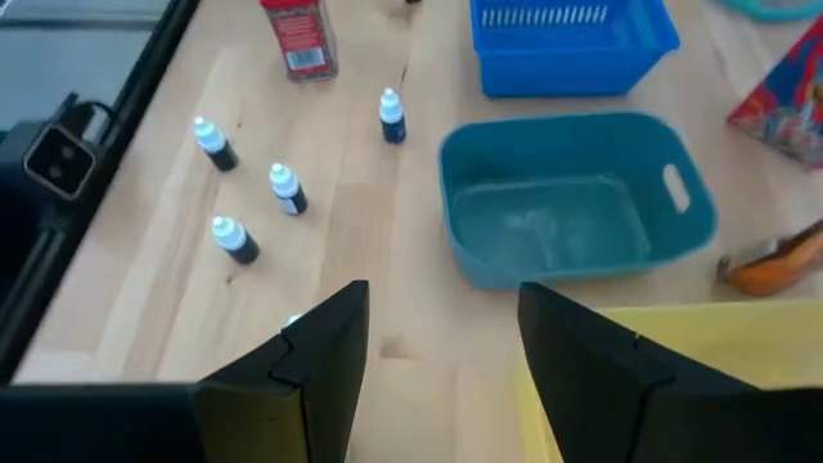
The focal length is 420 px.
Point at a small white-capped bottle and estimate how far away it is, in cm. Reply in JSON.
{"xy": [212, 142], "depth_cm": 31.3}
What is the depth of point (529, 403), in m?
0.234
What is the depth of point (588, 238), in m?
0.295
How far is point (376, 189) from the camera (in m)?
0.324
